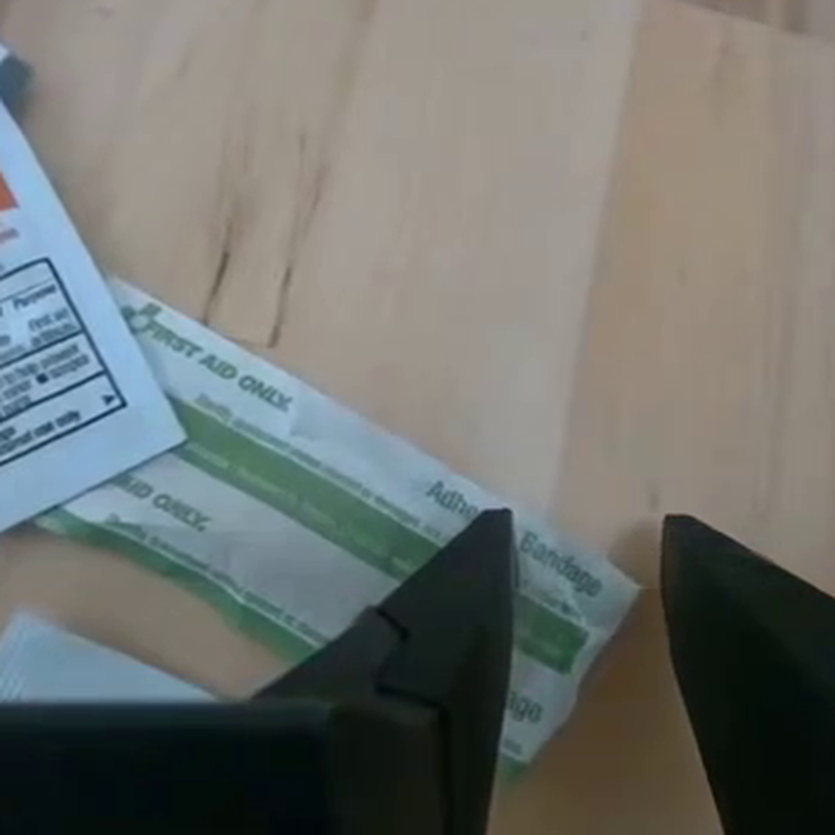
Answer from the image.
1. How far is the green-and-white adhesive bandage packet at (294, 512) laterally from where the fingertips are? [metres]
Best guess: 0.040 metres left.
